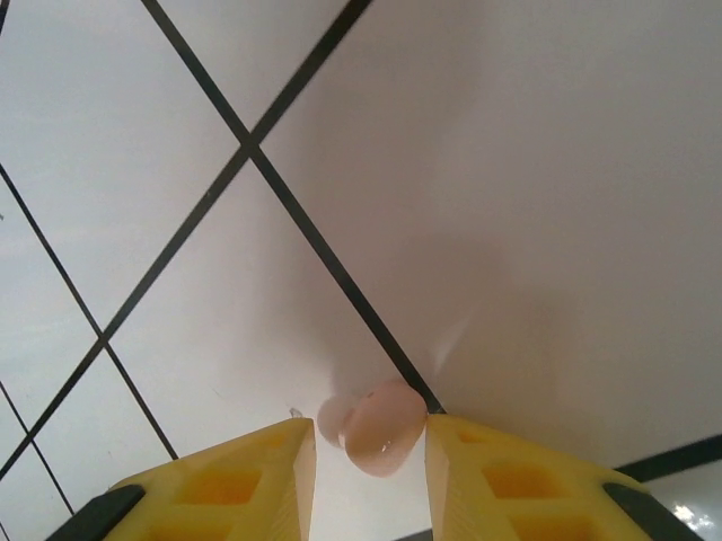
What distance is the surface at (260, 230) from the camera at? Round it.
4 inches
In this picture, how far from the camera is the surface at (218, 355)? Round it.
5 inches
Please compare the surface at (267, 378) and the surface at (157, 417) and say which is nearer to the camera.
the surface at (267, 378)
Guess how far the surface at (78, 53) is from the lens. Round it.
5 inches
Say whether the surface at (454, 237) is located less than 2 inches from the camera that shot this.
no
